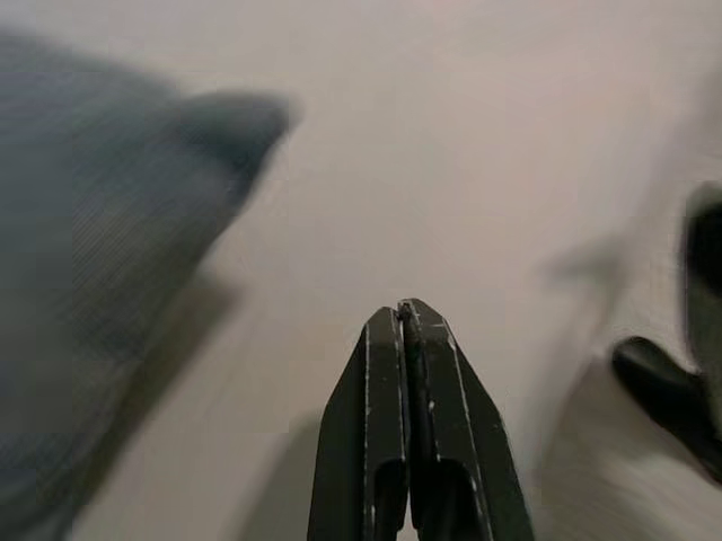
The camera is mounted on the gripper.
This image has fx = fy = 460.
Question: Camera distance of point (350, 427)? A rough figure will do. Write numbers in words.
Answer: Seventy-one millimetres

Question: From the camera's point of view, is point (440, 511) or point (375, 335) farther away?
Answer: Point (375, 335)

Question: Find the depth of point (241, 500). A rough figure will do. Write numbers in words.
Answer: One hundred thirty millimetres

